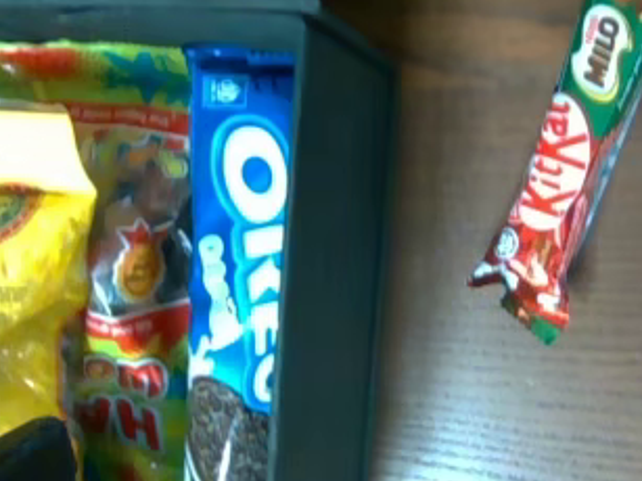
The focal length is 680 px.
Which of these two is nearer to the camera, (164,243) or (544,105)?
(544,105)

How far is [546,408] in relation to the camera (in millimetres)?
229

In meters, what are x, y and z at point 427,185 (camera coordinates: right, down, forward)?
(0.038, -0.020, 0.238)

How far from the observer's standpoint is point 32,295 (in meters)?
0.226

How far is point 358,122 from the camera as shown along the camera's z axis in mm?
208

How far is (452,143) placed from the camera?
233 mm

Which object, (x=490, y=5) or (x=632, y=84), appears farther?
(x=490, y=5)

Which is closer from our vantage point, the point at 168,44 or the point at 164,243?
the point at 168,44

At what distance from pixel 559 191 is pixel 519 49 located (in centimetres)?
5.6

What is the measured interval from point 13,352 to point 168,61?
0.110 m

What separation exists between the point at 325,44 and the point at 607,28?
85mm

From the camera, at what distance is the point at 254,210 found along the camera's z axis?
0.217 metres

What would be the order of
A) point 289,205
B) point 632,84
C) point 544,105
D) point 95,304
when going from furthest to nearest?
point 95,304 > point 544,105 > point 632,84 > point 289,205

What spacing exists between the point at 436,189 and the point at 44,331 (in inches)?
5.62

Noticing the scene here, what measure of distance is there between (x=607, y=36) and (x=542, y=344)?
103 millimetres

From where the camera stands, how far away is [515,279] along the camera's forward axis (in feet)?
0.676

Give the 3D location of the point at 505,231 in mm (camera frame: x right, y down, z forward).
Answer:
(57, -3, 205)

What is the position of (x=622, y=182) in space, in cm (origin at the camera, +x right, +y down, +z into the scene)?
(10.0, -1.9, 21.4)

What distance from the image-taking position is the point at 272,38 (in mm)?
193

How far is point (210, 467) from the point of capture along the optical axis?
9.13 inches

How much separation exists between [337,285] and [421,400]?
0.218 feet

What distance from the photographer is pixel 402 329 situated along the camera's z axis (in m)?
0.245

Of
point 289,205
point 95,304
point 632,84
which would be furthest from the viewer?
point 95,304
